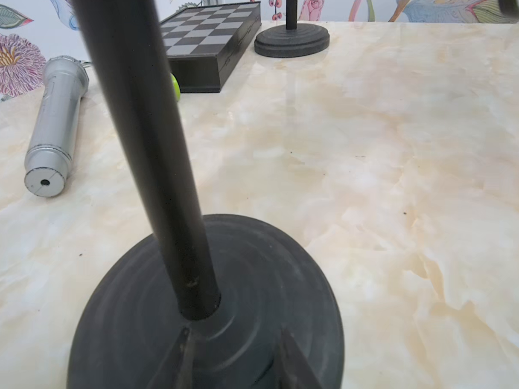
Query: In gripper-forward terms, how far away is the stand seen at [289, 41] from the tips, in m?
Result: 0.389 m or so.
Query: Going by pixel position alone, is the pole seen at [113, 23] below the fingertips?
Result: No.
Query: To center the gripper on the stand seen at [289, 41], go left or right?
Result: From what I can see, right.
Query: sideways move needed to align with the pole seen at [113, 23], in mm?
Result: Approximately 22 mm to the left.
